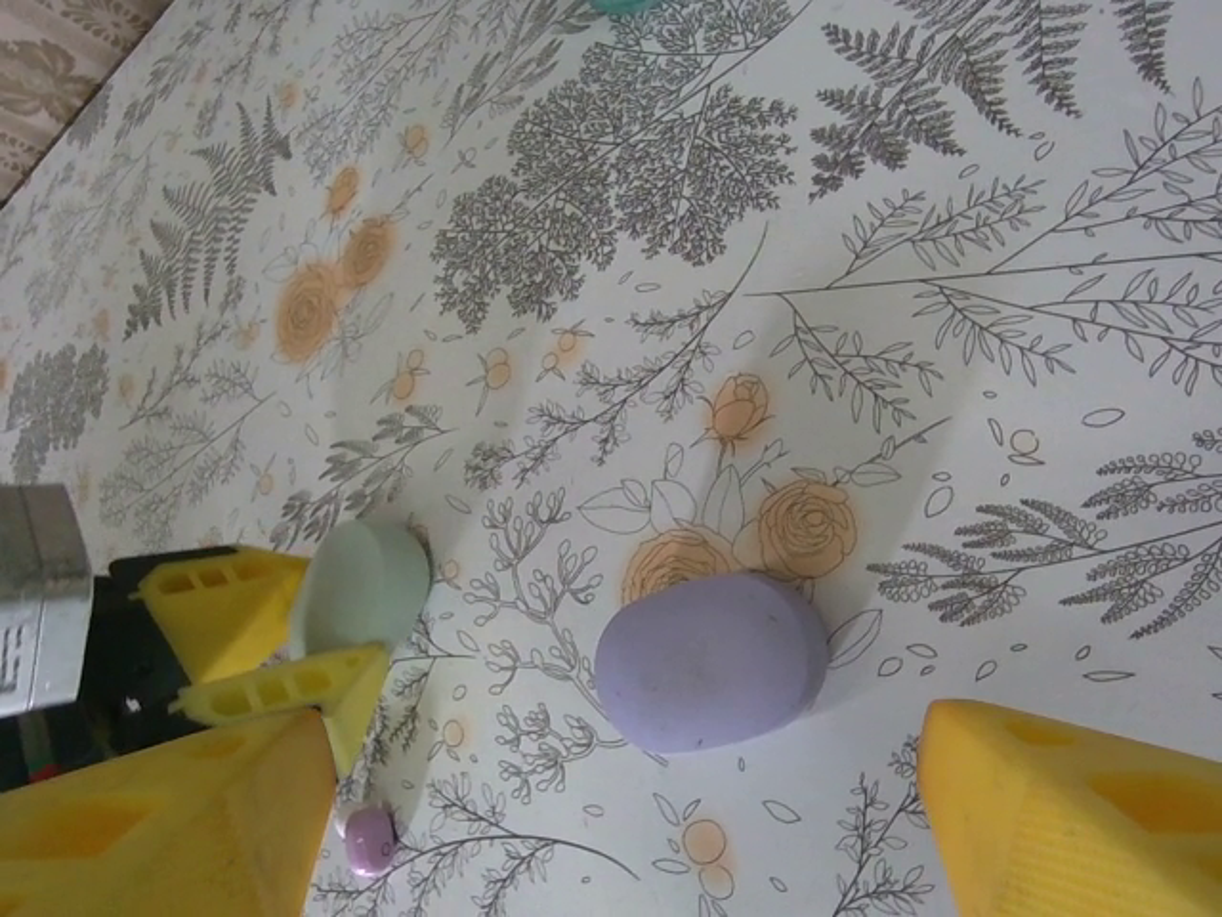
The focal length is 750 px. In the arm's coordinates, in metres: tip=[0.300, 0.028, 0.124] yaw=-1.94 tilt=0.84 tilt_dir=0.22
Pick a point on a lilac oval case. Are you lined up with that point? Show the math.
Lilac oval case: pixel (707, 663)
Where the gripper would land if it went straight down: (861, 683)
Error right in the picture: about -0.028 m
Error up in the picture: about 0.006 m
Picture right, in the arm's axes = (cos(yaw), sin(yaw)) = (cos(-1.94), sin(-1.94)) = (-0.361, -0.933)
Picture up, in the arm's axes = (-sin(yaw), cos(yaw)) = (0.933, -0.361)
Move = error right * picture right + error up * picture up = -0.028 * (-0.361, -0.933) + 0.006 * (0.933, -0.361) = (0.016, 0.024) m
Goal = tip + move = (0.300, 0.028) + (0.016, 0.024) = (0.316, 0.052) m
Distance to move = sqrt(0.016^2 + 0.024^2) = 0.029 m
Lined up (within 0.02 m)? 0.029 >= 0.02, so no
